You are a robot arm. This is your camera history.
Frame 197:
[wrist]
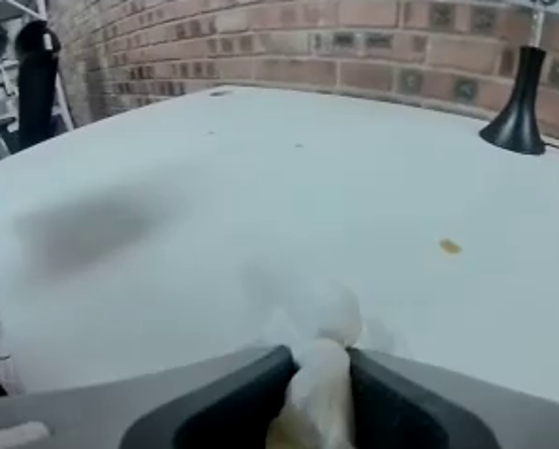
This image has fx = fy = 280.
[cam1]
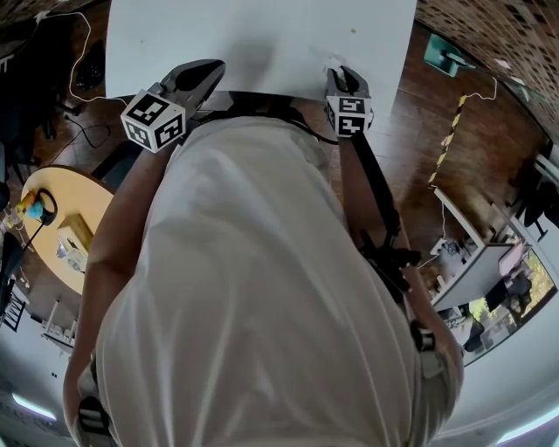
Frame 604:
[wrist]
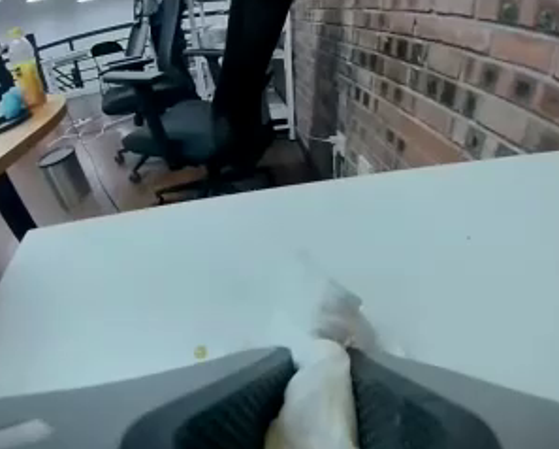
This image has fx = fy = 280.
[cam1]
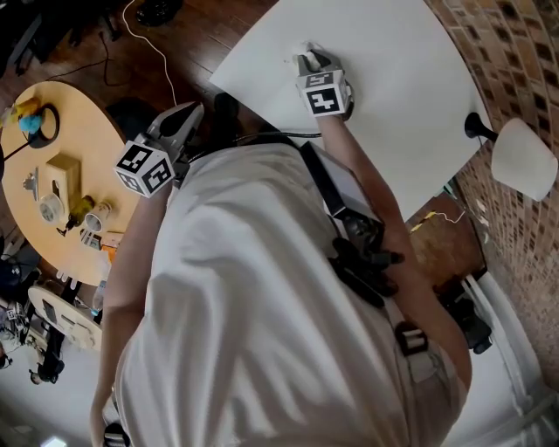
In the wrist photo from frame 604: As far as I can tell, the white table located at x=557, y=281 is 122 millimeters from the camera.
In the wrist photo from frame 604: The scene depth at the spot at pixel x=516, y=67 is 311 millimeters.
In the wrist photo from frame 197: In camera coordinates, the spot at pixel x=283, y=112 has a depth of 450 millimeters.
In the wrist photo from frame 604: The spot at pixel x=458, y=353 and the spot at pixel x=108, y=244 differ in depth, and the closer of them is the spot at pixel x=458, y=353.
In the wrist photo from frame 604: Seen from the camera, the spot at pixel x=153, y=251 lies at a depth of 171 millimeters.
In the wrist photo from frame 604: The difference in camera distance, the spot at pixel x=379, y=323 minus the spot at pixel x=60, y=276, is -34 millimeters.
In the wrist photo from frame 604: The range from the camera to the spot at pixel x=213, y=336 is 127 millimeters.
